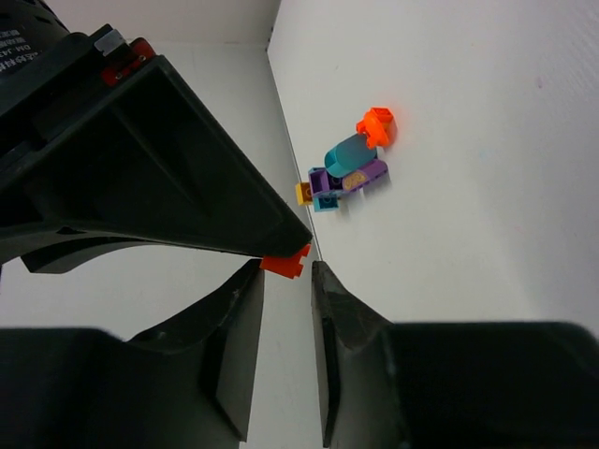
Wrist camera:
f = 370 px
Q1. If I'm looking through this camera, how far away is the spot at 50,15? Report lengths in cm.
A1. Close to 15.2 cm.

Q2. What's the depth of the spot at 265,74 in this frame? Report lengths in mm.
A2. Estimated at 867 mm.

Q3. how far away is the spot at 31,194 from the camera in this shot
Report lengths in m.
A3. Somewhere near 0.118 m.

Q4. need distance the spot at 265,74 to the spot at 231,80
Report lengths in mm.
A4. Estimated: 87 mm.

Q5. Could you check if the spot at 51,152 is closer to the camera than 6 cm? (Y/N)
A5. N

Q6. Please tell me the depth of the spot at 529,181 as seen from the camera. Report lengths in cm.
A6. Close to 27.8 cm.

